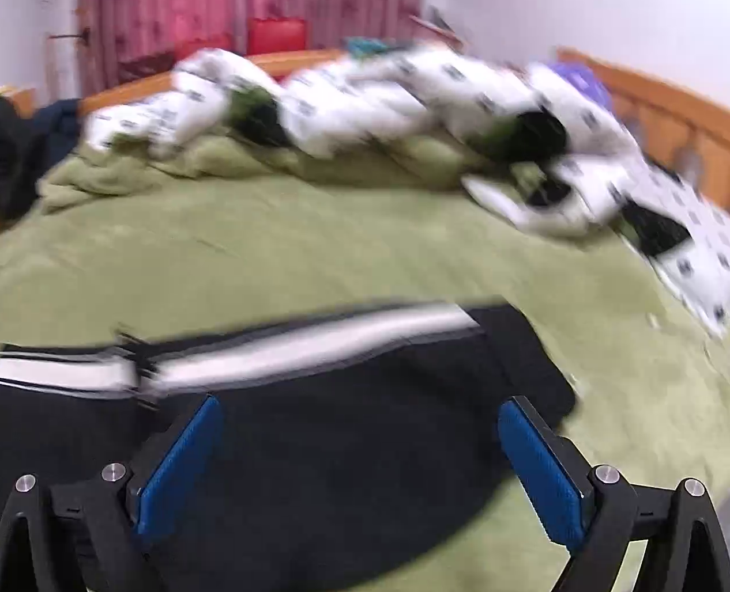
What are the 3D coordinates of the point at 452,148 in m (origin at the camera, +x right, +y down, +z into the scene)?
(0.169, -0.283, 0.630)

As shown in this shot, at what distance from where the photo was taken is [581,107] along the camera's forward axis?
1.630 feet

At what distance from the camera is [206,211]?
2.013 feet

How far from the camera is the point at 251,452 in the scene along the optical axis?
25.7 centimetres

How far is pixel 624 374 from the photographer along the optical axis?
0.328 meters

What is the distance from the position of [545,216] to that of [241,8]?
2.275m

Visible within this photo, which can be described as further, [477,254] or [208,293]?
[477,254]

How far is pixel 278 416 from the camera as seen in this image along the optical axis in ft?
0.931

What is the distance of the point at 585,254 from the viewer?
0.539 metres

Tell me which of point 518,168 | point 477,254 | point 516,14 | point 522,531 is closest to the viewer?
point 522,531

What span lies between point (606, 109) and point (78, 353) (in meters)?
1.379

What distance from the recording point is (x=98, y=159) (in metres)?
0.661

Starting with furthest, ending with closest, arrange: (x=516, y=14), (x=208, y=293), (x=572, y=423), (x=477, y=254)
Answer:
(x=516, y=14) > (x=477, y=254) > (x=208, y=293) > (x=572, y=423)

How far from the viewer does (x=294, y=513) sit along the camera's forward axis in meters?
0.220

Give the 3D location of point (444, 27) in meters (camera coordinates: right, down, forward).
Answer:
(0.480, -1.609, 1.650)

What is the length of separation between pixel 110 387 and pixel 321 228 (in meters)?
0.392

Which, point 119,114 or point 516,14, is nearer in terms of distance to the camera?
point 119,114

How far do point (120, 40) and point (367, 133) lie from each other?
2.330 meters

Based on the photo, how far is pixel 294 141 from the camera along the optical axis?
2.201 ft

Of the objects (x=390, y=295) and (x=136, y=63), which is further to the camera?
(x=136, y=63)

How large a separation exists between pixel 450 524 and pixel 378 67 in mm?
706

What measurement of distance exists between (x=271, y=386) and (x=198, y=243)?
0.331m

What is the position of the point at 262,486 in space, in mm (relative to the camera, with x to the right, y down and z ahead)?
(-78, 146, 236)
